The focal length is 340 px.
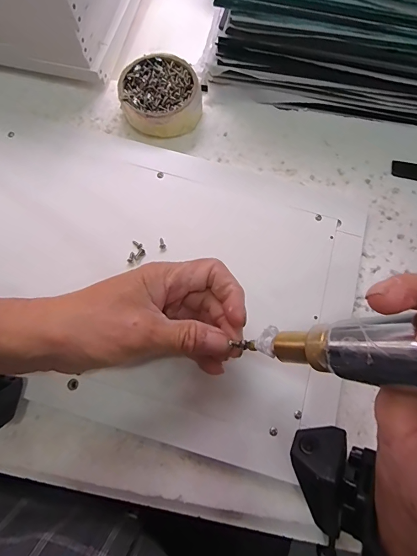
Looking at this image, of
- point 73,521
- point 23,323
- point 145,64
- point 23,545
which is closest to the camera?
point 23,323

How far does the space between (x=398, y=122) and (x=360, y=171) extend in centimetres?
8.3

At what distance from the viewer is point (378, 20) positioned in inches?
11.38

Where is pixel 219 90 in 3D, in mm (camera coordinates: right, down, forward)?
(13, -220, 383)

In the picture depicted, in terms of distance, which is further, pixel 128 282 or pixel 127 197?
pixel 127 197

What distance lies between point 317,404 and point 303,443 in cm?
8.3

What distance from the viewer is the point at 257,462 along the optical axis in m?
0.28

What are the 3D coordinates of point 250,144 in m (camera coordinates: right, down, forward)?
(0.047, -0.148, 0.366)

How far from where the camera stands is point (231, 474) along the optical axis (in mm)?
290

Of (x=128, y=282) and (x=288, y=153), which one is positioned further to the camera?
(x=288, y=153)

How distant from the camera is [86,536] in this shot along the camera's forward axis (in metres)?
0.31

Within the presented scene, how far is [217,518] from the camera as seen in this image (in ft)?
0.99

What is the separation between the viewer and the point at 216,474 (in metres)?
0.29

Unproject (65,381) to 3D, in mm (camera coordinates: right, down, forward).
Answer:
(-116, 82, 301)

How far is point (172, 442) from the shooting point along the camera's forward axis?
0.29 m

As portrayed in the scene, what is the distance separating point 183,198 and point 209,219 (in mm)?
35

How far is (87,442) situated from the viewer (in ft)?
0.98

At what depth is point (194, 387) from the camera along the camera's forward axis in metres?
0.29

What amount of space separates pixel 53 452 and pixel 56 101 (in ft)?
1.17

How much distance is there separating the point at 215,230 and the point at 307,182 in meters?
0.12

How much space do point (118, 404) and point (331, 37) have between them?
0.39 meters

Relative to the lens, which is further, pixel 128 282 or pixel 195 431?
pixel 195 431

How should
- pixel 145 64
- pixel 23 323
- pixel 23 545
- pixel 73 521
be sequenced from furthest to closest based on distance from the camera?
pixel 145 64
pixel 73 521
pixel 23 545
pixel 23 323
